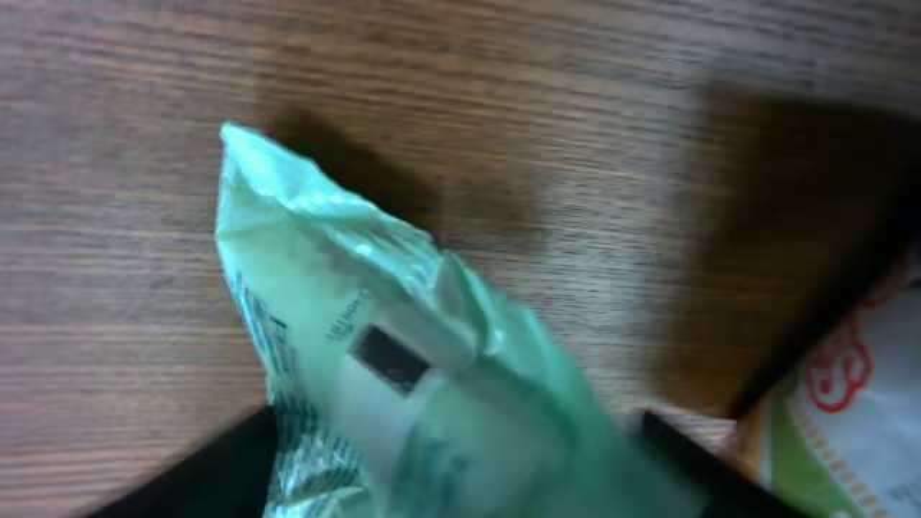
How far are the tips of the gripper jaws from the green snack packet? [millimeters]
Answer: 24 mm
